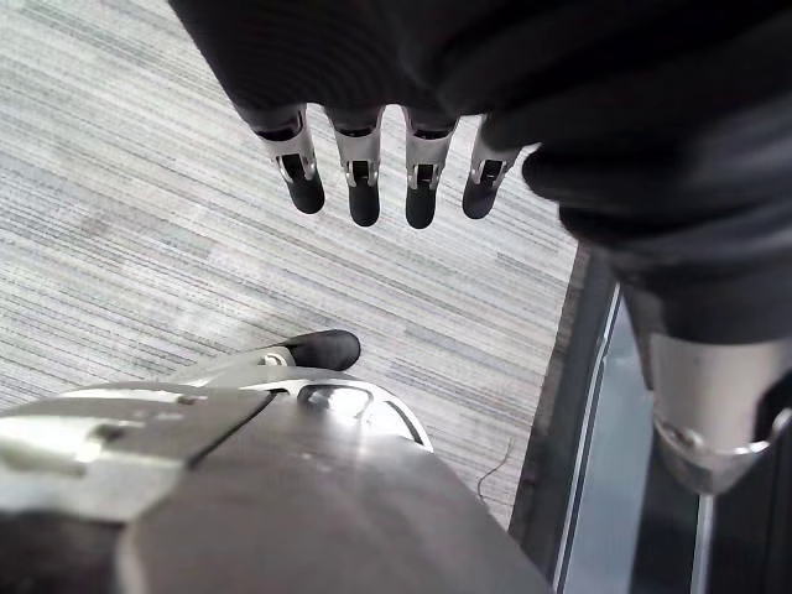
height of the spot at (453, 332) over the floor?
0.0 inches
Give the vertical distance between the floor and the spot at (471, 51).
21.5 inches
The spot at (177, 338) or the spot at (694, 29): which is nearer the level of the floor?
The spot at (177, 338)
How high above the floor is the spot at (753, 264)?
21.7 inches
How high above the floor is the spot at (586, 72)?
21.8 inches
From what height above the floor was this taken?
23.4 inches
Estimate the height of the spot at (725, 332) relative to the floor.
21.3 inches
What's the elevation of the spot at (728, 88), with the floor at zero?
22.2 inches
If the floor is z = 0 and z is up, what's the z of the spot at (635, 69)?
22.0 inches
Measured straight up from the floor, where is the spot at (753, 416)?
21.0 inches
